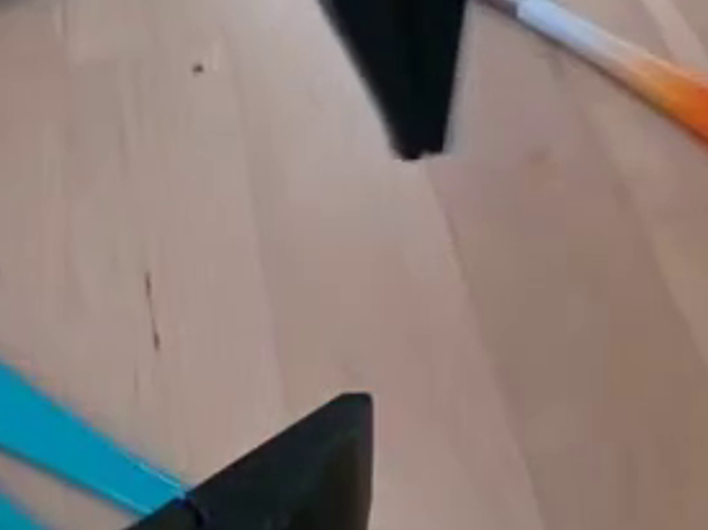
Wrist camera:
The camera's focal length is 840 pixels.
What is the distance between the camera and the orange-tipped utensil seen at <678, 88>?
23.0 cm
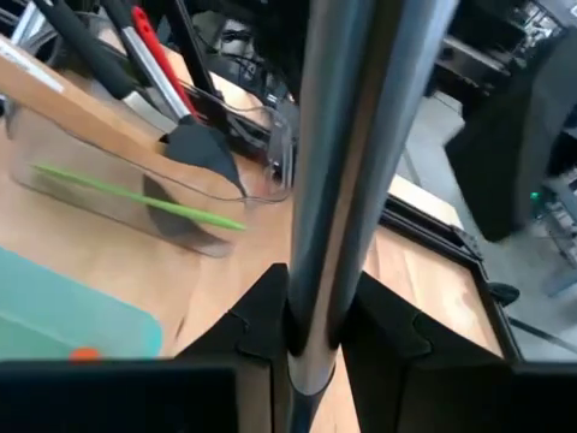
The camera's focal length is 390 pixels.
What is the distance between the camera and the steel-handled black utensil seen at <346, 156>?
5.7 cm
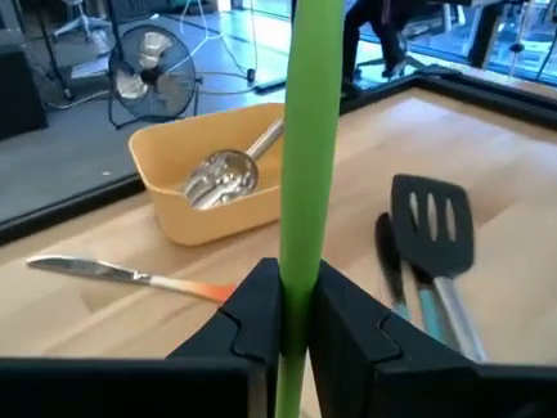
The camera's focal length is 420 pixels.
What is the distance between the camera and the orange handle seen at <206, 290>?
37.6 cm
